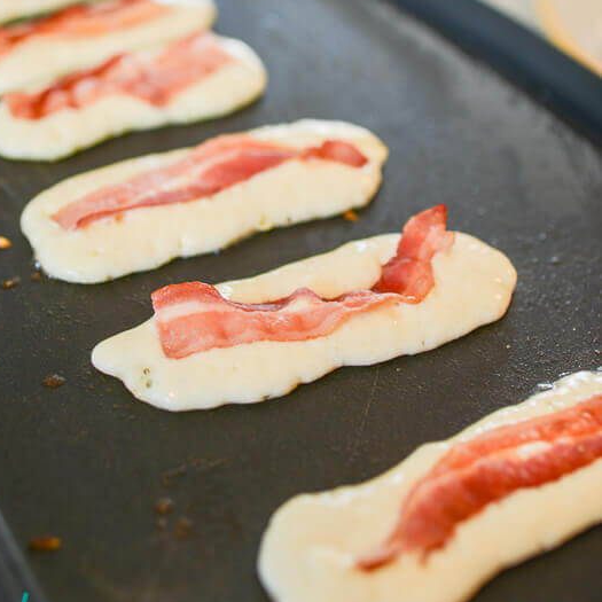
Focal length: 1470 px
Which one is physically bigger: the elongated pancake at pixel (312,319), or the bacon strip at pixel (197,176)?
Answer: Going with the elongated pancake.
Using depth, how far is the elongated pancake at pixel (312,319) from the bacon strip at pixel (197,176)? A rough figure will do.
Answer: 82 mm
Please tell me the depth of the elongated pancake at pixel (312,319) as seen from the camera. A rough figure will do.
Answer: About 447 mm.
